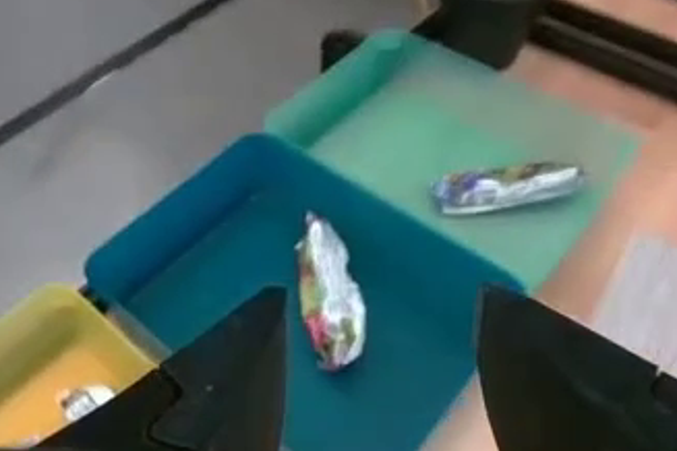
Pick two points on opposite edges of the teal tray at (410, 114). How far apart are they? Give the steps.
Real size ≈ 26.1 cm
Edge pixels: (335, 64), (592, 219)
Size in the image = √((592 − 335)² + (219 − 64)²) = 300 px
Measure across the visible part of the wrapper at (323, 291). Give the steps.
Real size ≈ 4.1 cm
Edge pixels: (301, 299), (354, 282)
Size in the image = √((354 − 301)² + (299 − 282)²) = 56 px
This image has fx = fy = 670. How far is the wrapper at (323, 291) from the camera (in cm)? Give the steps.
Depth = focal length × real size / size in the image = 670 × 4.1 / 56 = 49.1 cm
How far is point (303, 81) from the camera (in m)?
2.078
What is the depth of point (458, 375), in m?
0.472
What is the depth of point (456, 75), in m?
0.626
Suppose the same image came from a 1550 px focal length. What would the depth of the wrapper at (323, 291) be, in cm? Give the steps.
Depth = focal length × real size / size in the image = 1550 × 4.1 / 56 = 113.5 cm
